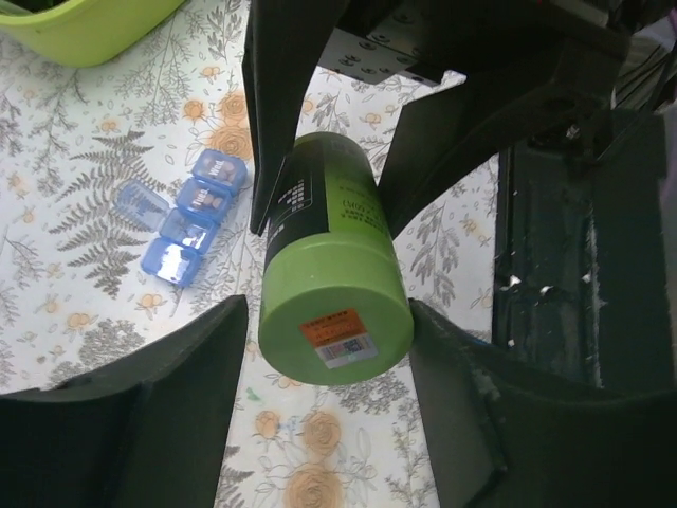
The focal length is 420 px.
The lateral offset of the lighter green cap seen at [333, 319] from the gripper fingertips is 0.1 in right.
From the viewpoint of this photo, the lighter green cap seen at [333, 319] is 4.8 in away.
